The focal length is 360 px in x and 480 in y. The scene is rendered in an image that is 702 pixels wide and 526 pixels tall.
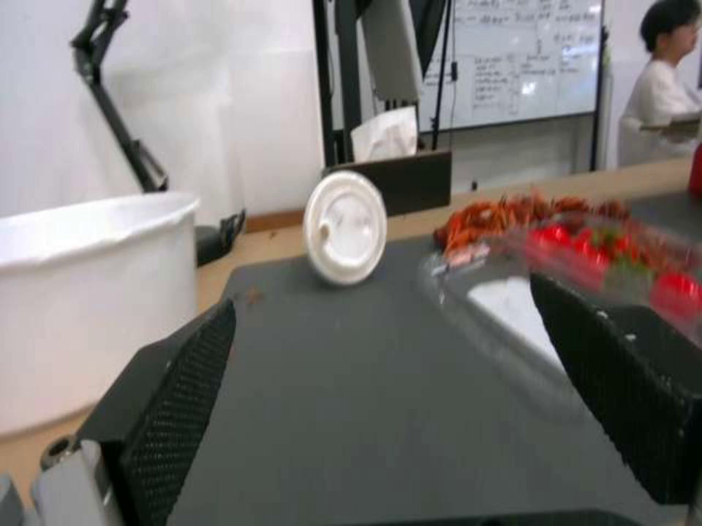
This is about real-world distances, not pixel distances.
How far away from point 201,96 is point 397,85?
893 millimetres

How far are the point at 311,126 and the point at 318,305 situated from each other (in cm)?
37.7

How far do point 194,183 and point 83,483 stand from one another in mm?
677

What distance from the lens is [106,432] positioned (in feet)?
0.226

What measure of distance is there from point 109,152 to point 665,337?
30.14 inches

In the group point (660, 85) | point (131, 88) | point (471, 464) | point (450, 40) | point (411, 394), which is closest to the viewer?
point (471, 464)

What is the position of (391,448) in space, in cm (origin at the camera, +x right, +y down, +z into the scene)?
(2.3, 7.4, 19.0)

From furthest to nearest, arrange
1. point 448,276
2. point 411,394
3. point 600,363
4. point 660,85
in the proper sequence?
point 660,85 → point 448,276 → point 411,394 → point 600,363

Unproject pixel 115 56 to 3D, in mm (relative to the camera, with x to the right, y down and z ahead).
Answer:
(-405, -273, 613)

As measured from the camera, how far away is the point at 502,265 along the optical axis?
0.360 meters

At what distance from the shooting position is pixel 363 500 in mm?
166

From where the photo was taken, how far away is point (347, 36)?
0.799 m

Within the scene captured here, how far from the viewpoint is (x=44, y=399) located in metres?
0.232

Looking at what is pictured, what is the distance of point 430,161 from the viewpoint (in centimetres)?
64.3

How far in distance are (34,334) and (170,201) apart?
0.594ft

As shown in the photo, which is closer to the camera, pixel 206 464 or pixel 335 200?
pixel 206 464

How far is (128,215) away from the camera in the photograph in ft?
1.284

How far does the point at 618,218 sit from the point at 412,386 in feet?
1.190

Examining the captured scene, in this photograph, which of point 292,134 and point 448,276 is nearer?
point 448,276

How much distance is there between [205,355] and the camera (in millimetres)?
98

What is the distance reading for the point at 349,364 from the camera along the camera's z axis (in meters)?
0.261

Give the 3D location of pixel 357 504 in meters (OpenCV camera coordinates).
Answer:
(0.004, 0.083, 0.164)

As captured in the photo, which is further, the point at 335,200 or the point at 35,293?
the point at 335,200
